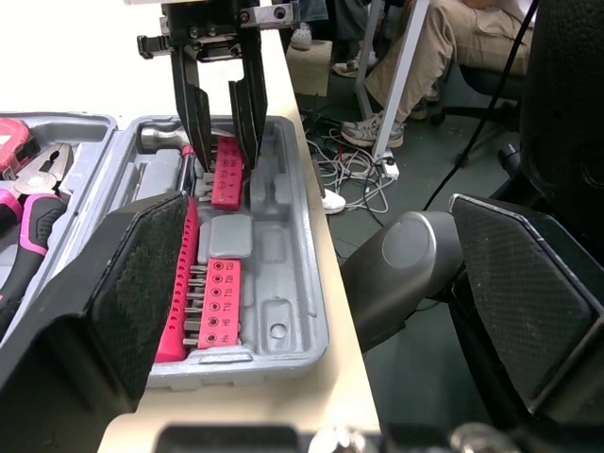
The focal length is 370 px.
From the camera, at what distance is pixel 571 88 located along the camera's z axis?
20.7 cm

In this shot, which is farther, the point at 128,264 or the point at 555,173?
the point at 555,173

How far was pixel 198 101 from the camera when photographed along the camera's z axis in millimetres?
218

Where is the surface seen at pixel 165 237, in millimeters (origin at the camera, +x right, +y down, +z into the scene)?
(-31, 3, 83)

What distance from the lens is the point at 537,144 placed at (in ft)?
0.809

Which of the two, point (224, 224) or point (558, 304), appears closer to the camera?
point (558, 304)

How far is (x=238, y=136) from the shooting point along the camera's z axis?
223 mm

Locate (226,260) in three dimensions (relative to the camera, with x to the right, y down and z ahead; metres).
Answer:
(-0.040, 0.018, 0.196)

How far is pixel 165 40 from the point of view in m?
0.202

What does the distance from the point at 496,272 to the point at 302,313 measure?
11.7cm

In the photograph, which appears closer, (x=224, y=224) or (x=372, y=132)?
(x=224, y=224)

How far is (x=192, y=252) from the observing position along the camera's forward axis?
196 mm

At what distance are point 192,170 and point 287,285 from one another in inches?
4.11

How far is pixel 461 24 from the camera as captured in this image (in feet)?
4.080

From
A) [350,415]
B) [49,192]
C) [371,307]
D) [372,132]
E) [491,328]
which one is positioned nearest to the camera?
[491,328]

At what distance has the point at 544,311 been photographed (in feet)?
0.211

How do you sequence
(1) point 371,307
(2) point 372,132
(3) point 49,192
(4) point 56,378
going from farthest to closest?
1. (2) point 372,132
2. (1) point 371,307
3. (3) point 49,192
4. (4) point 56,378

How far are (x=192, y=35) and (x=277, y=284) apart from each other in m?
0.139

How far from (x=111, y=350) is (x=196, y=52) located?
0.639ft

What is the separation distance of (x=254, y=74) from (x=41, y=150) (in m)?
0.163

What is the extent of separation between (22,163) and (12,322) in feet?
0.398

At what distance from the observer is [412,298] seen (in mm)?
403

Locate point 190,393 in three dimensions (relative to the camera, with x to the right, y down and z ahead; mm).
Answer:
(-49, 73, 161)
